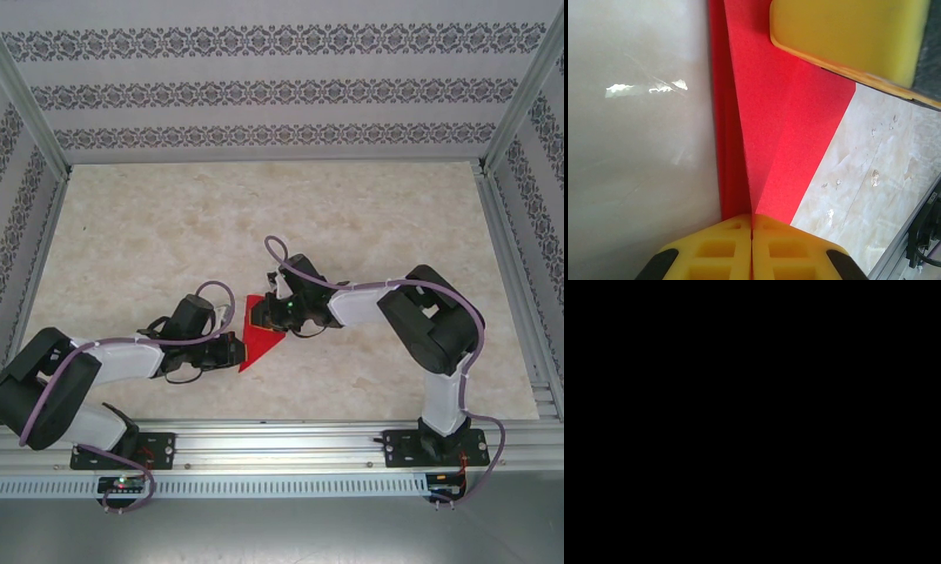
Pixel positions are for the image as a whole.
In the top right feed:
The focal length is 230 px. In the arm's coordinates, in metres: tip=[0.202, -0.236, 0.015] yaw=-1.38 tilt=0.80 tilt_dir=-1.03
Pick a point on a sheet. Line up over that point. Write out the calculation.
Sheet: at (789, 146)
Going straight down, the gripper lands at: (746, 222)
Error right in the image ≈ 0.025 m
Error up in the image ≈ 0.030 m
Image right, in the arm's axes = (cos(yaw), sin(yaw)) = (cos(-1.38), sin(-1.38)) = (0.190, -0.982)
Image up, in the arm's axes = (-sin(yaw), cos(yaw)) = (0.982, 0.190)
Move = error right × image right + error up × image up = 0.025 × (0.190, -0.982) + 0.030 × (0.982, 0.190) = (0.034, -0.019) m
Goal = tip + move = (0.202, -0.236) + (0.034, -0.019) = (0.236, -0.255) m
Distance to move = √(0.034² + (-0.019)²) = 0.039 m
Lined up before the move (within 0.02 m)? 0.039 ≥ 0.02, so no
